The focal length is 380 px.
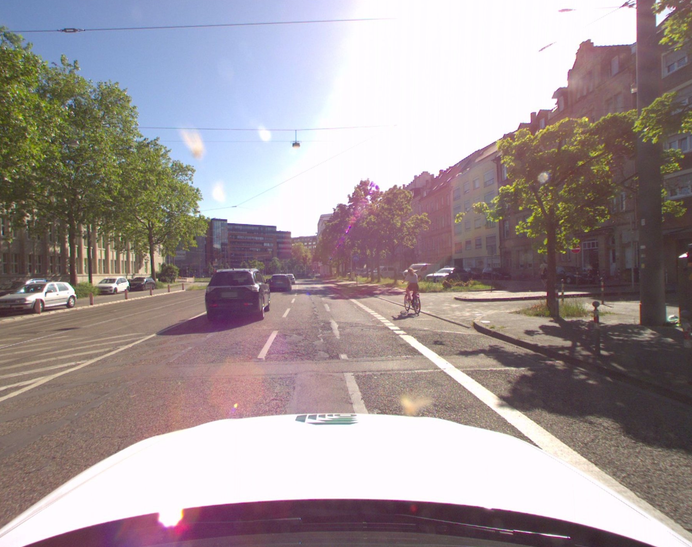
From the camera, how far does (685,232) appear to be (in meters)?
23.5

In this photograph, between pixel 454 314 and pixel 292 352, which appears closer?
pixel 292 352

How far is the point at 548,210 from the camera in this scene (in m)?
12.0

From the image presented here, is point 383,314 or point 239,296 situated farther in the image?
point 383,314

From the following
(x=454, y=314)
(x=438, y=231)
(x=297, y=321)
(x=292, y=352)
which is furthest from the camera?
(x=438, y=231)

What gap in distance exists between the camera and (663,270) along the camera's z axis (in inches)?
349

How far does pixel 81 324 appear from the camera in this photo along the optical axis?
1195cm

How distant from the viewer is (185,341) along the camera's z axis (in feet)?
27.6

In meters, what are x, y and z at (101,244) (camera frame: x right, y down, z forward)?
(-34.56, -4.00, 50.63)

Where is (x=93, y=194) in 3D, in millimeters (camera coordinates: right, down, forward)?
(-18241, -5607, 25795)

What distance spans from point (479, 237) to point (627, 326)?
46.2m

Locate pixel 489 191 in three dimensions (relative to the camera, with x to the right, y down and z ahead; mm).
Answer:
(18430, -10534, 50190)

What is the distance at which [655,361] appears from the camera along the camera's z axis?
6.05 m

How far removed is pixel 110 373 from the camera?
18.9 feet

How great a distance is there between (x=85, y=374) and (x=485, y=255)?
5169 cm

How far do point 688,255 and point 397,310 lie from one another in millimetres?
8611

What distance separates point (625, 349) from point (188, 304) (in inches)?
688

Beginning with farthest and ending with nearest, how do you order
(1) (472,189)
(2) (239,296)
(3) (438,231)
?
(3) (438,231), (1) (472,189), (2) (239,296)

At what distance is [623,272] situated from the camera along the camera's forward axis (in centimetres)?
2998

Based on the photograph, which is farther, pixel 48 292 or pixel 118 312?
pixel 48 292

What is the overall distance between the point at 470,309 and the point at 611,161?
644 centimetres

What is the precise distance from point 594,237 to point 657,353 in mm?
33595

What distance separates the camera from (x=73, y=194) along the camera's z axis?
24921 mm
